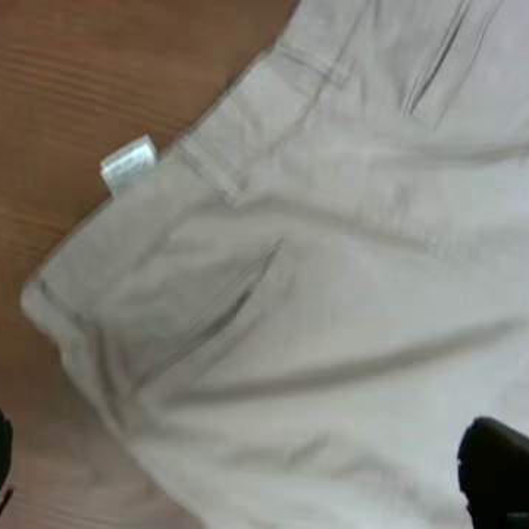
For the small white label to get to the beige shorts seen at [378, 266], it must be dragged across the image to the right.
The answer for where the beige shorts seen at [378, 266] is vertically in the image relative to the small white label is down.
